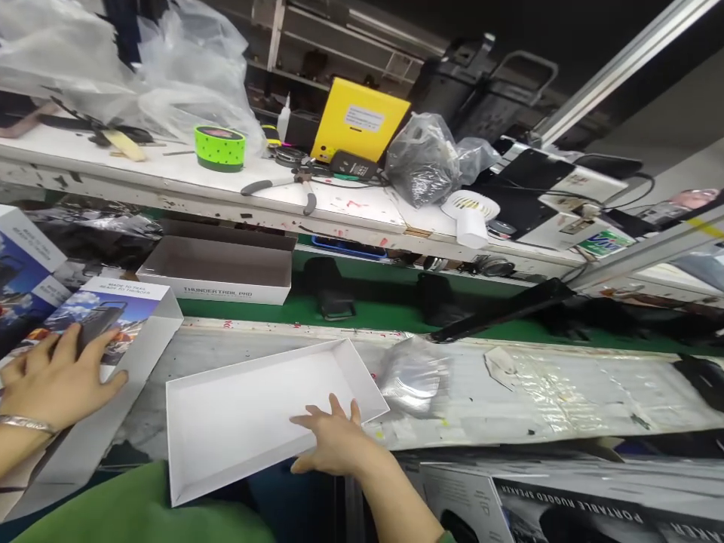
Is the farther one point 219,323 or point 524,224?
point 219,323

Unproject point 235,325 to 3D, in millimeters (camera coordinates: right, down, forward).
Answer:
(-327, 186, 563)

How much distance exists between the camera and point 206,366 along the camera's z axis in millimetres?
459

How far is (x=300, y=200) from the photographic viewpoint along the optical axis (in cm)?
29.8

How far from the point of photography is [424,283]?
954 mm

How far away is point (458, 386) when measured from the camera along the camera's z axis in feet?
2.319

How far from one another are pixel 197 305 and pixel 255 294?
0.164 m

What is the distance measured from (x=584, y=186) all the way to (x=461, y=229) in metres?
0.220

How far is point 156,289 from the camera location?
36.6cm

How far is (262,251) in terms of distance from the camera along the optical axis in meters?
0.670

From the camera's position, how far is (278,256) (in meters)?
0.691

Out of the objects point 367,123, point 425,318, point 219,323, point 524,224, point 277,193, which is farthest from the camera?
point 425,318

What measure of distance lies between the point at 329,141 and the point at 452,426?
2.822ft

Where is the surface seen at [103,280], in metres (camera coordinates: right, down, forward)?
(-0.447, 0.020, 0.339)

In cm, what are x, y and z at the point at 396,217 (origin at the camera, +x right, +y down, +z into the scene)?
(4.7, -10.8, 37.4)

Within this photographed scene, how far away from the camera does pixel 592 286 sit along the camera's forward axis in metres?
0.540

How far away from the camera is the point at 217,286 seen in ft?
1.814

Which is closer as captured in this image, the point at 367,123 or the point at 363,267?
the point at 367,123

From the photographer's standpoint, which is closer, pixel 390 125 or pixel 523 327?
pixel 390 125

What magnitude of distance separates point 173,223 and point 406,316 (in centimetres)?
78.9

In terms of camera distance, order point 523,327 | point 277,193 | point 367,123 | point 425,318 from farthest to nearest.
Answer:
point 523,327
point 425,318
point 367,123
point 277,193

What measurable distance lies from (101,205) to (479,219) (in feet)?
3.507

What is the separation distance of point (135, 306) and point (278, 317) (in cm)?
34.5
